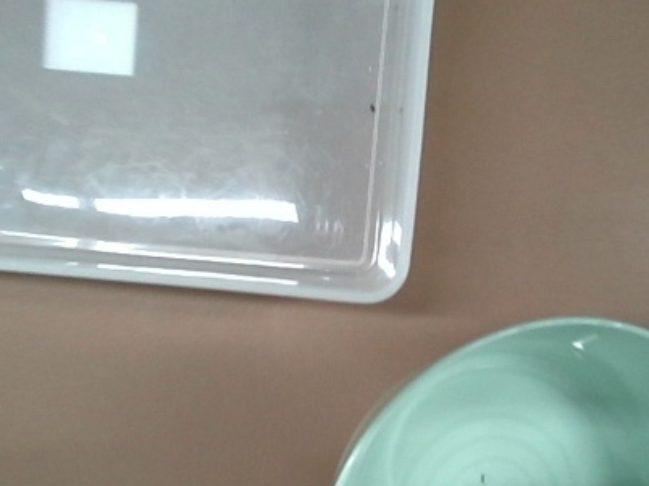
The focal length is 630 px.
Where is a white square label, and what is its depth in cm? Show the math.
Location: (91, 33)
Edges: (46, 32), (135, 39)
Apparent size = √((135 - 46)² + (39 - 32)²) = 89 px
Actual size ≈ 4.5 cm
Depth = focal length · actual size / apparent size = 630 · 4.5 / 89 = 31.9 cm
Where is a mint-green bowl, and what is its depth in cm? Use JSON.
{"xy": [569, 472], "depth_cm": 19.4}
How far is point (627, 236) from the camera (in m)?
0.32
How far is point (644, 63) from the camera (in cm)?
31.0
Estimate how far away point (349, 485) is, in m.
0.19
